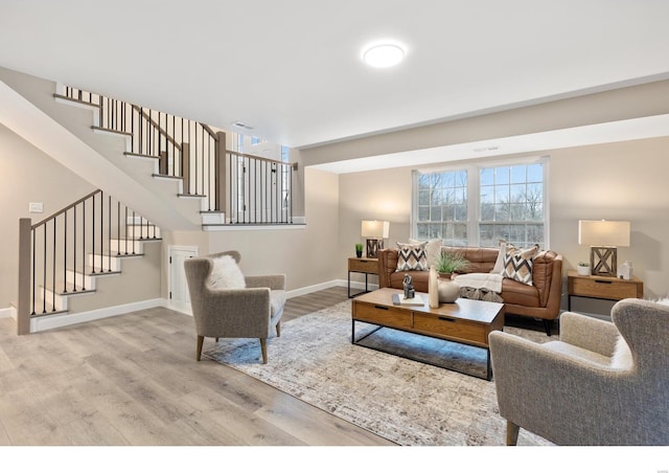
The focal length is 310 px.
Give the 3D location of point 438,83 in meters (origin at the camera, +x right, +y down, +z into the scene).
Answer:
(0.94, -1.39, 2.84)

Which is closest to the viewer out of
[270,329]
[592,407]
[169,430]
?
[592,407]

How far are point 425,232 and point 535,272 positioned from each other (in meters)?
1.91

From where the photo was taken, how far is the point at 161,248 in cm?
451

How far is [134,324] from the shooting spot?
3.64 m

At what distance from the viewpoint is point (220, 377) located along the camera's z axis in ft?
7.96

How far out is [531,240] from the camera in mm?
4402

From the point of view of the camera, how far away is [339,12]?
1.91 m

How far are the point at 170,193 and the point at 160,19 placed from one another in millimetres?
2140

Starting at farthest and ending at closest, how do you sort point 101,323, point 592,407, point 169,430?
point 101,323 → point 169,430 → point 592,407

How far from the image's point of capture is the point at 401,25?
6.67 feet

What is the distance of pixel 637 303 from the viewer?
1135 mm

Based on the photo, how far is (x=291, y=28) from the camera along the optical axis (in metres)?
2.08

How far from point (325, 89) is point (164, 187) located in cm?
220

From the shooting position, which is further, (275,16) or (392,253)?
(392,253)

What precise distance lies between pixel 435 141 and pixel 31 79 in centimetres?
412

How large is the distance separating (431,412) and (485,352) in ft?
4.10

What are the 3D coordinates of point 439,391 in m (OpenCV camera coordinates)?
(0.74, 1.09, 2.21)

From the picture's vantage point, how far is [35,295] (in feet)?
12.5

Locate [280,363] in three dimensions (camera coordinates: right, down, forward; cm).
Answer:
(-45, 107, 264)

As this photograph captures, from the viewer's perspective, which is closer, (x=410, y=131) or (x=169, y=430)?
(x=169, y=430)

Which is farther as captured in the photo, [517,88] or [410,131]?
[410,131]

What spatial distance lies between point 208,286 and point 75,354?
1431 mm
